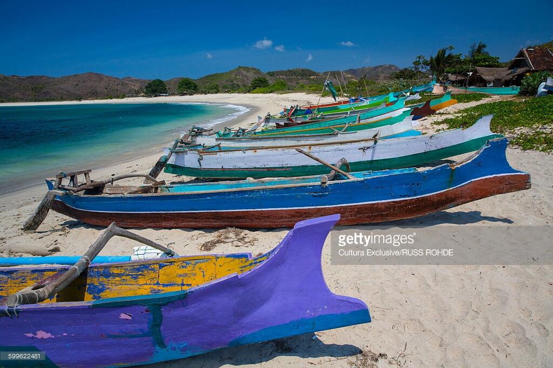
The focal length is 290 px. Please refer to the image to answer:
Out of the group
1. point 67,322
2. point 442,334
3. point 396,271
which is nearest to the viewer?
point 67,322

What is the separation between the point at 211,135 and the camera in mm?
10695

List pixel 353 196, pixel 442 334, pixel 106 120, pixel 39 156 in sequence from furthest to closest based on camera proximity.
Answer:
pixel 106 120, pixel 39 156, pixel 353 196, pixel 442 334

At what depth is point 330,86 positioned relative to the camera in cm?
1720

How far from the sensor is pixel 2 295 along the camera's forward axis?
2.95 metres

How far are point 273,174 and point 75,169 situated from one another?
8.93 metres

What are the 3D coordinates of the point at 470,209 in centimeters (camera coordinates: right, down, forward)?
(331, 43, 488)

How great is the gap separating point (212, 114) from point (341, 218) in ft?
94.5

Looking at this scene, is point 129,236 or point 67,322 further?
point 129,236

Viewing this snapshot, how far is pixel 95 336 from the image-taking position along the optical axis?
2217 millimetres

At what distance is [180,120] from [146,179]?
2337cm

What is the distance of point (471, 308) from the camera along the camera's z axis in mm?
2918

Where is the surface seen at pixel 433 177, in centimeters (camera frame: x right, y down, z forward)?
(228, -9, 414)

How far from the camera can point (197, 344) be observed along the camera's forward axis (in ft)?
7.61

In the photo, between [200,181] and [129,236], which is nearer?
[129,236]

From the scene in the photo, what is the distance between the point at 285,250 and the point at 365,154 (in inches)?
193

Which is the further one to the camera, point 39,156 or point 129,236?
point 39,156

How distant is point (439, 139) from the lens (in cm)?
638

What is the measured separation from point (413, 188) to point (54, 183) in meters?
6.56

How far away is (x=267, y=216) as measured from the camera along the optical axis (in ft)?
15.5

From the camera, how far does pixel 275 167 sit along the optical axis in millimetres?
7062

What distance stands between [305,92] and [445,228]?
3693 cm

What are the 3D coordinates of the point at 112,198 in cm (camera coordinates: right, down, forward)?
(-297, 26, 516)
